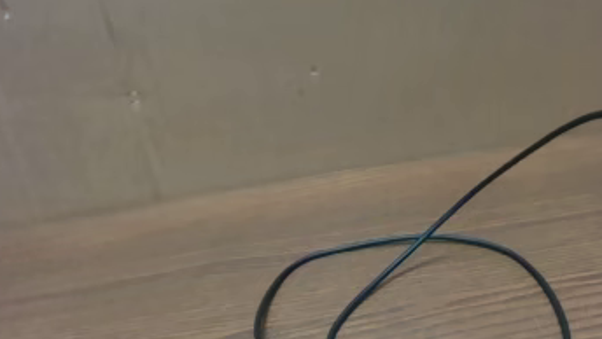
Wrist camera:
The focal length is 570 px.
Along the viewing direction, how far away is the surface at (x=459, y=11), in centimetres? 56.7 centimetres
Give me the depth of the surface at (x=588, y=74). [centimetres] 58.8 centimetres
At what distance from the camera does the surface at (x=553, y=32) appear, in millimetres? 573 millimetres
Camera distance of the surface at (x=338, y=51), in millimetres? 583 millimetres
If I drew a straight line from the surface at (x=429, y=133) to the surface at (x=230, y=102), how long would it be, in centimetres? 21.6 centimetres
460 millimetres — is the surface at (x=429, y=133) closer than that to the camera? no
